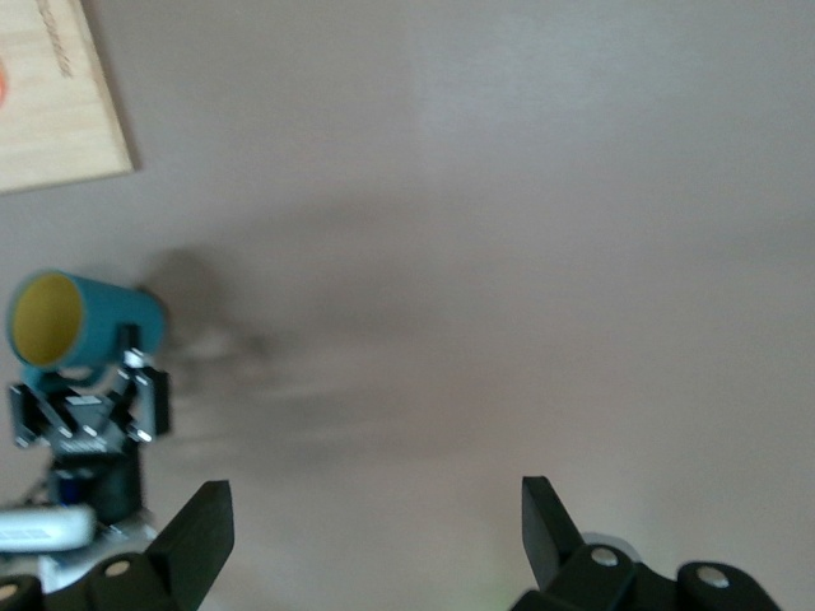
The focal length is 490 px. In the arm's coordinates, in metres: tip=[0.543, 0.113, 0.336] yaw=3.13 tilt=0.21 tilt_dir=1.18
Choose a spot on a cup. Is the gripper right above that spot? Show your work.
Cup: pixel (66, 318)
Going straight down, the gripper lands at: (422, 263)
Offset right in the image ≈ -0.298 m
Offset up in the image ≈ -0.026 m
Image right, in the arm's axes = (cos(yaw), sin(yaw)) = (cos(3.13), sin(3.13)) = (-1.000, 0.012)
Image up, in the arm's axes = (-sin(yaw), cos(yaw)) = (-0.012, -1.000)
Move = offset right · image right + offset up · image up = -0.298 · (-1.000, 0.012) + (-0.026) · (-0.012, -1.000) = (0.298, 0.022) m
Target = tip + move = (0.543, 0.113) + (0.298, 0.022) = (0.841, 0.135) m
Length of the move = √(0.298² + 0.022²) = 0.299 m
Lined up (within 0.02 m)? 0.299 ≥ 0.02, so no
